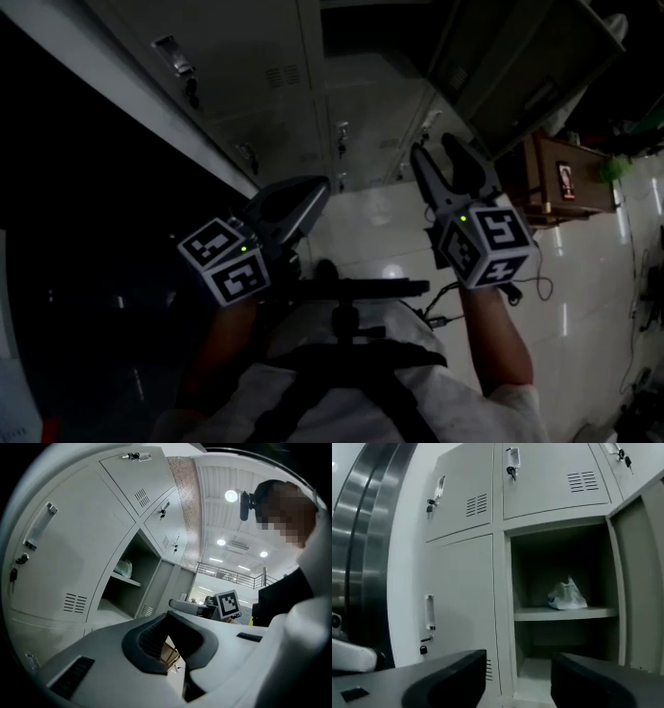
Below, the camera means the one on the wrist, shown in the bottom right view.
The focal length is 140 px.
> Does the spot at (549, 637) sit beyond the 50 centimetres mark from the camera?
yes
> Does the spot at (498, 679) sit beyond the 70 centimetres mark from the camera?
no
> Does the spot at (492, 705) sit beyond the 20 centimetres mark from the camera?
yes
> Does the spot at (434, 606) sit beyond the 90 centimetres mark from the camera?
no
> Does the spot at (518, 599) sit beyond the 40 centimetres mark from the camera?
yes
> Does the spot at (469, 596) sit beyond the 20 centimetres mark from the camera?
yes
